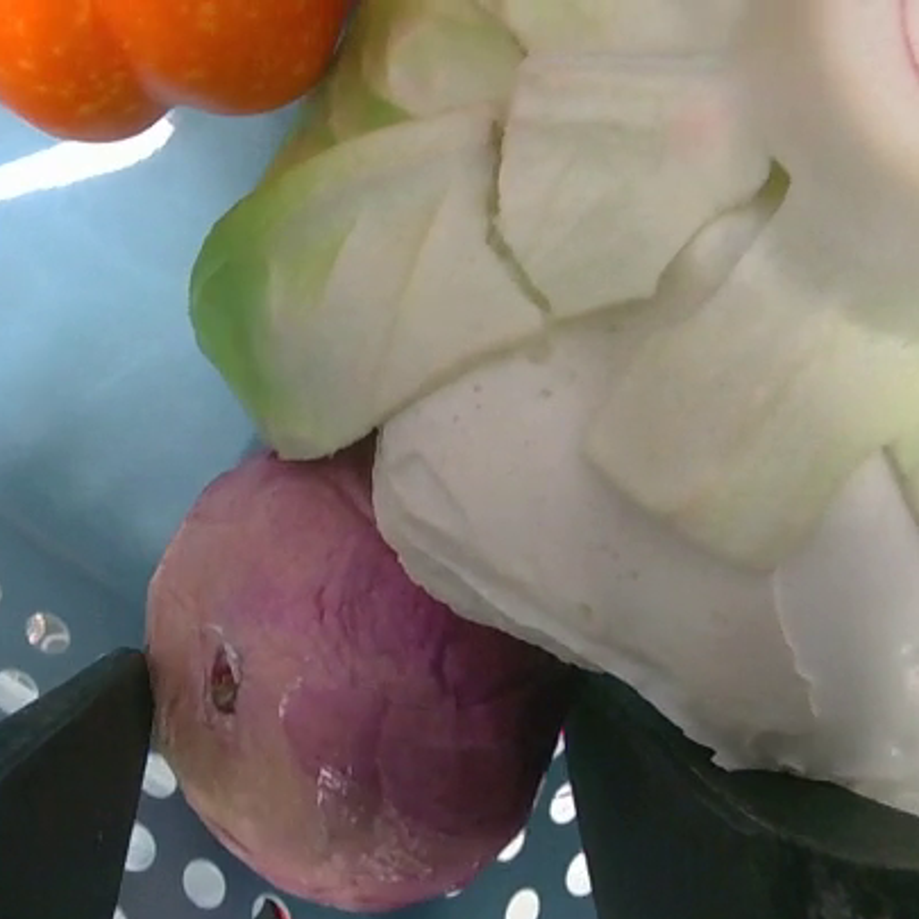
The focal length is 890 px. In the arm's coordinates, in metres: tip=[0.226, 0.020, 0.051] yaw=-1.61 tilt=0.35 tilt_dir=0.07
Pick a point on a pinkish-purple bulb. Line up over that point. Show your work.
Pinkish-purple bulb: pixel (341, 727)
Spot straight below the gripper: (353, 667)
Offset right in the image ~ 0.001 m
Offset up in the image ~ 0.010 m (as if seen from straight overhead; perspective puts the point's pixel below the landing spot)
Image right, in the arm's axes = (cos(yaw), sin(yaw)) = (cos(-1.61), sin(-1.61)) = (-0.039, -0.999)
Image up, in the arm's axes = (-sin(yaw), cos(yaw)) = (0.999, -0.039)
Move = offset right * image right + offset up * image up = 0.001 * (-0.039, -0.999) + 0.010 * (0.999, -0.039) = (0.010, -0.001) m
New position = tip + move = (0.226, 0.020) + (0.010, -0.001) = (0.236, 0.019) m
Length of the move = sqrt(0.010**2 + (-0.001)**2) = 0.010 m
Lined up before the move (within 0.02 m)? 0.010 < 0.02, so yes
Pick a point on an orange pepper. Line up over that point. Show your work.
Orange pepper: pixel (114, 46)
Spot straight below the gripper: (353, 667)
Offset right in the image ~ -0.021 m
Offset up in the image ~ 0.091 m
Image right, in the arm's axes = (cos(yaw), sin(yaw)) = (cos(-1.61), sin(-1.61)) = (-0.039, -0.999)
Image up, in the arm's axes = (-sin(yaw), cos(yaw)) = (0.999, -0.039)
Move = offset right * image right + offset up * image up = -0.021 * (-0.039, -0.999) + 0.091 * (0.999, -0.039) = (0.092, 0.017) m
New position = tip + move = (0.226, 0.020) + (0.092, 0.017) = (0.318, 0.037) m
Length of the move = sqrt(0.092**2 + 0.017**2) = 0.094 m
Lined up before the move (within 0.02 m)? 0.094 >= 0.02, so no
